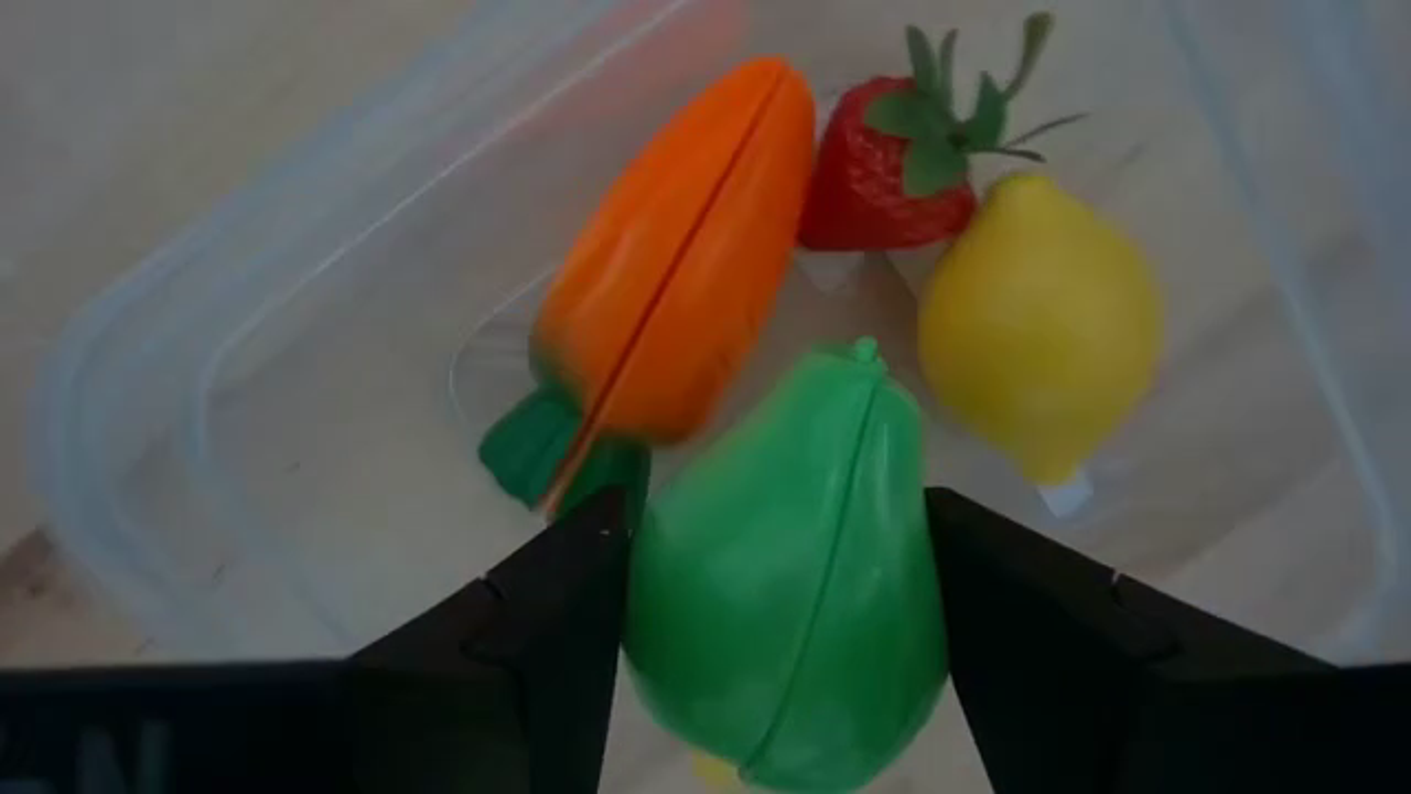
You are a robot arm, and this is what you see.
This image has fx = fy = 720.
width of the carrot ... 3.6 cm
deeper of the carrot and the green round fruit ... the carrot
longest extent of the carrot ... 8.6 cm
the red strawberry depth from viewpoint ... 12.5 cm
